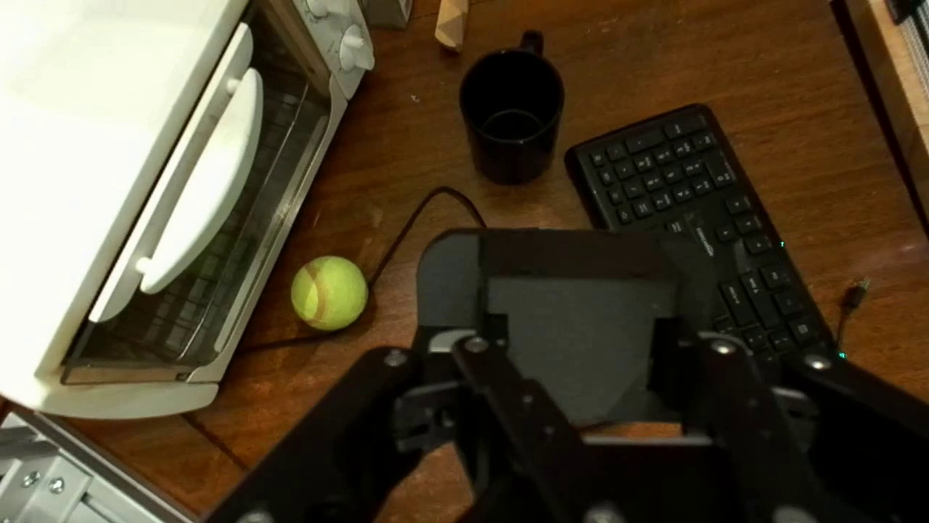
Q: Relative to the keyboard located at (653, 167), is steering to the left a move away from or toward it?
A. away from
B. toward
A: A
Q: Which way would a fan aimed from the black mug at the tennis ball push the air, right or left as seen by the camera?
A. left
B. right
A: A
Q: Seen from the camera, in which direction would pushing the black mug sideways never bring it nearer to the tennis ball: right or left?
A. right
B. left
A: A
